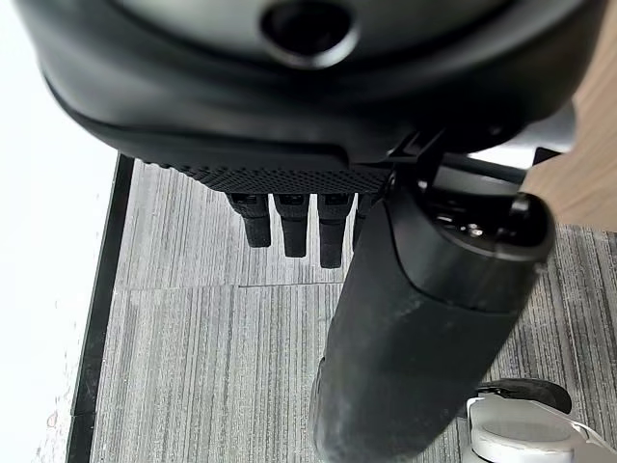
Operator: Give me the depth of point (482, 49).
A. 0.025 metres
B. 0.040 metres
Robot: B
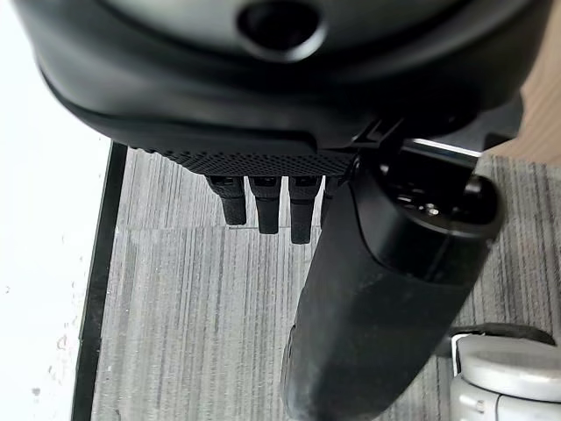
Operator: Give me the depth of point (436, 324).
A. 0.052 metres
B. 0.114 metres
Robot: A
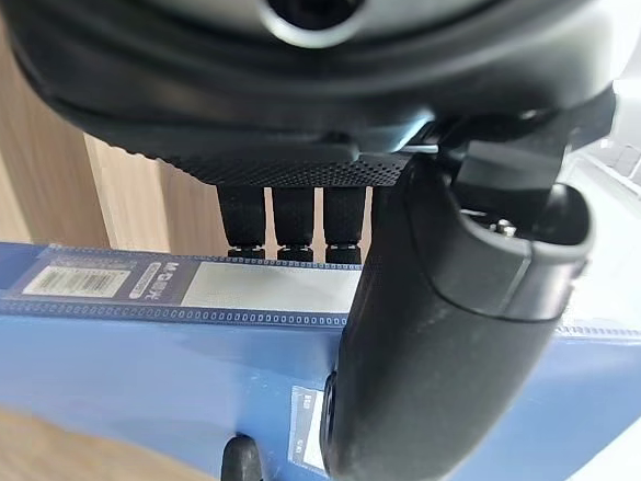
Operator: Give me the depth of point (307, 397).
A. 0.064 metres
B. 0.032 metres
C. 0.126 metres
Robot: C
